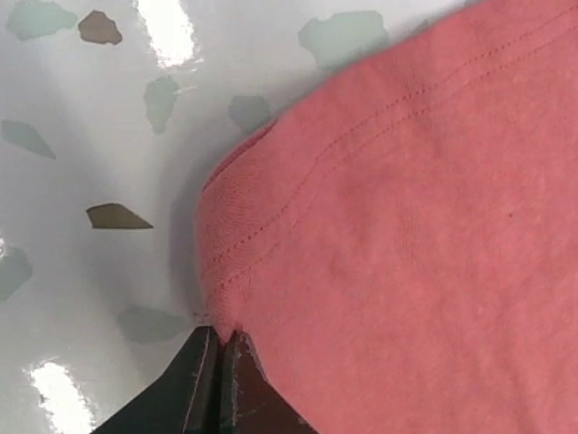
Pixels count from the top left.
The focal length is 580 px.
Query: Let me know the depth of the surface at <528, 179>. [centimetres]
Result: Roughly 20 cm from the viewpoint.
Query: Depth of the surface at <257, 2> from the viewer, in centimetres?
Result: Roughly 16 cm from the viewpoint.
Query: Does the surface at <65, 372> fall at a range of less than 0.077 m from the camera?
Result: Nope
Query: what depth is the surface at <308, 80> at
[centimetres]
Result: That's 17 cm.
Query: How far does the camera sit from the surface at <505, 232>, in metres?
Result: Roughly 0.20 m from the viewpoint.
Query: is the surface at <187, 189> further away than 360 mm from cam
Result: Nope
